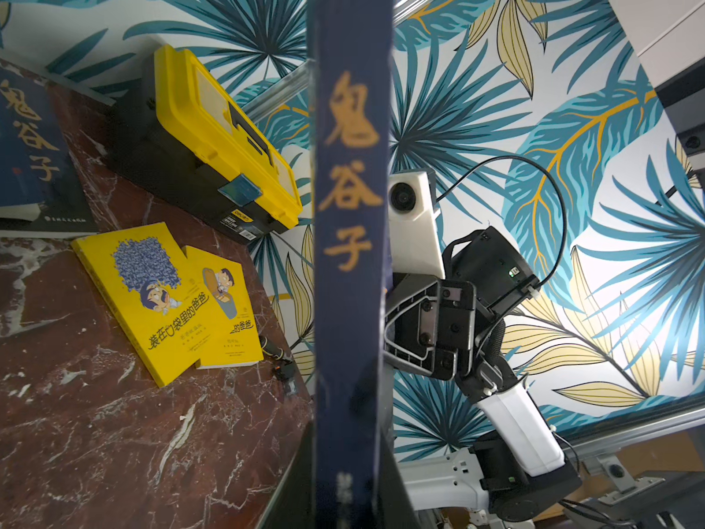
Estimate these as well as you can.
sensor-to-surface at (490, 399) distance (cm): 33.2
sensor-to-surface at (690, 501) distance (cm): 54.3
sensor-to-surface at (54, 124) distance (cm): 38.6
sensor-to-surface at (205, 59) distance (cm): 58.0
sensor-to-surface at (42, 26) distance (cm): 40.2
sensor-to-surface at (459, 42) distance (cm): 68.6
